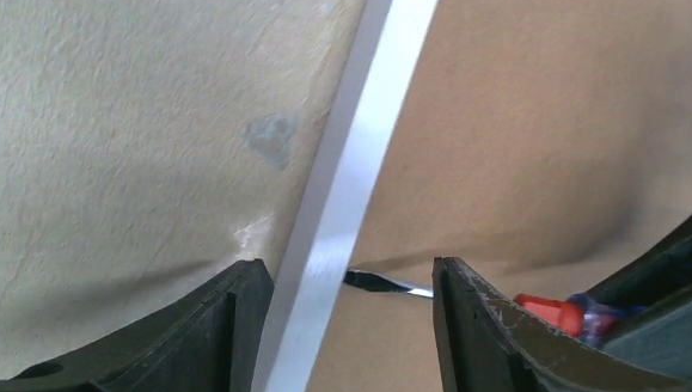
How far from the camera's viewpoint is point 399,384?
206 mm

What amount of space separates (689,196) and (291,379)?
24.8cm

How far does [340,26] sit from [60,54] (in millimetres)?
74

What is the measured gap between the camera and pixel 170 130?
14.0 cm

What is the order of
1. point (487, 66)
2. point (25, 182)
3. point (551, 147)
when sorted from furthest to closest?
point (551, 147), point (487, 66), point (25, 182)

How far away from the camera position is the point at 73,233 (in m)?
0.136

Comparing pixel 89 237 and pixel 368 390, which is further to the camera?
pixel 368 390

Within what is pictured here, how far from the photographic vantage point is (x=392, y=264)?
0.185 metres

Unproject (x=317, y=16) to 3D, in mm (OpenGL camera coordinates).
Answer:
(-8, 53, -150)

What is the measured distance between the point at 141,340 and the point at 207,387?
1.8 centimetres

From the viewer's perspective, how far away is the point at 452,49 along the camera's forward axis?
171 millimetres

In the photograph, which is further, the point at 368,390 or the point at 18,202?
the point at 368,390

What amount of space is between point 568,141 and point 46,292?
7.62 inches

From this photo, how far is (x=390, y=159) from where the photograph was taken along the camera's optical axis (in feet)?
0.561

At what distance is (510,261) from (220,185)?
129 mm

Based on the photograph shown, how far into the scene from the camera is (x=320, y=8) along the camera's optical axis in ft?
0.491

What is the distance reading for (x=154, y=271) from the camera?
150mm

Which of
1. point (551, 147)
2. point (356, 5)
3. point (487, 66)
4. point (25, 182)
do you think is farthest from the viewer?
point (551, 147)

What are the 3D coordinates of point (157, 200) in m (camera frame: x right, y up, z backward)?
(-0.052, -0.001, -0.144)

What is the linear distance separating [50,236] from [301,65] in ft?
0.264

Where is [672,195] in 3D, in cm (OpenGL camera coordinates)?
(18.0, 0.0, -27.1)

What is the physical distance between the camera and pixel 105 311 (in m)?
0.147

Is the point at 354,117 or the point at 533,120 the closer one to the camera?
the point at 354,117
